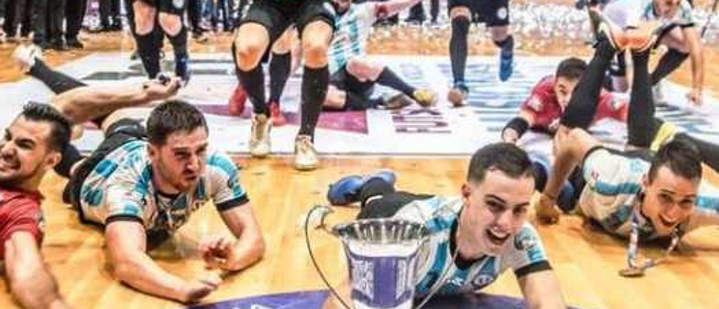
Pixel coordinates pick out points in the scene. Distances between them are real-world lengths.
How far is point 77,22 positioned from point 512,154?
954cm

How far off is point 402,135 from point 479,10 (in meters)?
2.24

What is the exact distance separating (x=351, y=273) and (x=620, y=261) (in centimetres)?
186

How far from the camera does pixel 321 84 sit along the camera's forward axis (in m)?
6.09

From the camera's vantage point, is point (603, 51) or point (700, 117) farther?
point (700, 117)

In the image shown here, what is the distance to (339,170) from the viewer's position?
5.83m

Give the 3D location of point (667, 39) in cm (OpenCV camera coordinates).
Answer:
(196, -74, 791)

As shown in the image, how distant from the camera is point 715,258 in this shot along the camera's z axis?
4.40 meters

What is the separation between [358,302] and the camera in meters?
2.77

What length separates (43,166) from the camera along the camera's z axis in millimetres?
3952

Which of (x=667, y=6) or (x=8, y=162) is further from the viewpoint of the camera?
(x=667, y=6)

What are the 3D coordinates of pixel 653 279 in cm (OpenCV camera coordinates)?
(98, 41, 411)

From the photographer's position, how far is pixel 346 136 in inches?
266

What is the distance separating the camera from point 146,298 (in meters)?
3.78

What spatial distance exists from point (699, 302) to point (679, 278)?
0.30 m

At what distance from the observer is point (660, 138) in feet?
17.6

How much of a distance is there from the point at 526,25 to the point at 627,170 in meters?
11.4

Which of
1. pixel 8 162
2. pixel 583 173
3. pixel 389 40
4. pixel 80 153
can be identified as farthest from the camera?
pixel 389 40

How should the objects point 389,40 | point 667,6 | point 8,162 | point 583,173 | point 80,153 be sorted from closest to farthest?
point 8,162
point 583,173
point 80,153
point 667,6
point 389,40

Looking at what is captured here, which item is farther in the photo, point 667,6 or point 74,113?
point 667,6

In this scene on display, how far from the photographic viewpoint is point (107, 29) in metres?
14.2

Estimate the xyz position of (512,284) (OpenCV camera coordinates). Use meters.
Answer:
(0.49, 0.42, 3.99)

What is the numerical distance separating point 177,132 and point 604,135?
11.5 ft
